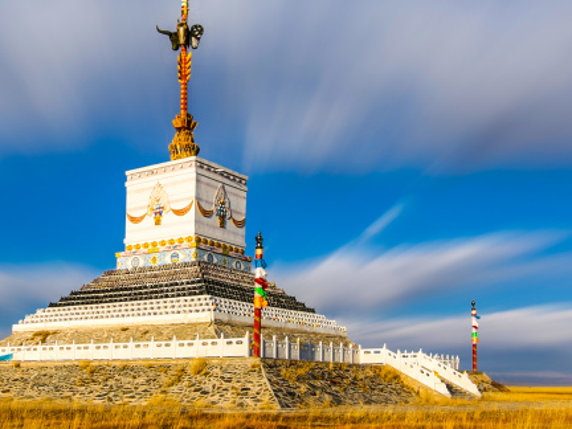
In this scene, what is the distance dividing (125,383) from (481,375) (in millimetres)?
27642

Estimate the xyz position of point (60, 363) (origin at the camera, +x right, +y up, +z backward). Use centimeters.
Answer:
(-1175, -778, -3544)

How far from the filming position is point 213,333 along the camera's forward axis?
39.9 m

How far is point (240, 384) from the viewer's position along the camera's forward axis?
2940 cm

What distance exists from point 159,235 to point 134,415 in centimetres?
3878

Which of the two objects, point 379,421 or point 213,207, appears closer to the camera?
point 379,421

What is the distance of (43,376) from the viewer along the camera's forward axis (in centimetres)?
3358

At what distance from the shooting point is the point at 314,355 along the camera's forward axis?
3703cm

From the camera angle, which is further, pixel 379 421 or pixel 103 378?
pixel 103 378

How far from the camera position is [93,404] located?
88.7 feet

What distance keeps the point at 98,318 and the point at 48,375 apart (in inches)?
518

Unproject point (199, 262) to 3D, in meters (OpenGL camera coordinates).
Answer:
(-7.11, -3.94, -55.68)

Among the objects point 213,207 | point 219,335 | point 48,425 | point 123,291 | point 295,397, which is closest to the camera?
point 48,425

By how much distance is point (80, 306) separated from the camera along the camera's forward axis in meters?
48.9

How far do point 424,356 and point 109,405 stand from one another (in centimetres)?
2110

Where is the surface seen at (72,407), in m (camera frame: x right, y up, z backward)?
(-7.70, -6.93, -24.60)

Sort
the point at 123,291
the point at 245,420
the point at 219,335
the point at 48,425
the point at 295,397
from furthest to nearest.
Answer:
the point at 123,291 > the point at 219,335 > the point at 295,397 > the point at 245,420 > the point at 48,425

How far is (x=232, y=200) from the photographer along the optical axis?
206 feet

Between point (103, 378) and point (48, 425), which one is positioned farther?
point (103, 378)

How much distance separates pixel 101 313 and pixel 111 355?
12.4 metres

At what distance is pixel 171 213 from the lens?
58683mm

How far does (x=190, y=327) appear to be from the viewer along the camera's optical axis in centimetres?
4169

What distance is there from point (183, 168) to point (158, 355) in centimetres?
2734
